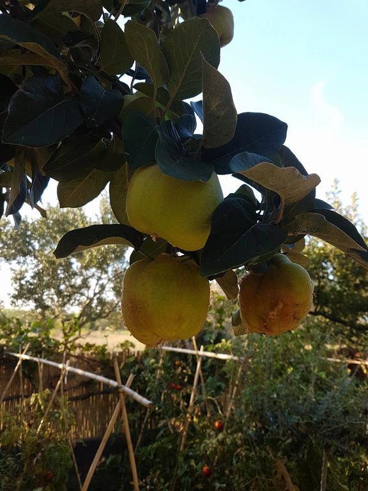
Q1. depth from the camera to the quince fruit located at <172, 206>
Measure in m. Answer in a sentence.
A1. From the viewpoint of this photo, the quince fruit located at <172, 206> is 0.525 metres away.

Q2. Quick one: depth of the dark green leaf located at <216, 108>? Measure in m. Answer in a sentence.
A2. The camera is separated from the dark green leaf located at <216, 108> by 0.526 metres.

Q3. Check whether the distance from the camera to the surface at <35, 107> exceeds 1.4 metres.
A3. no

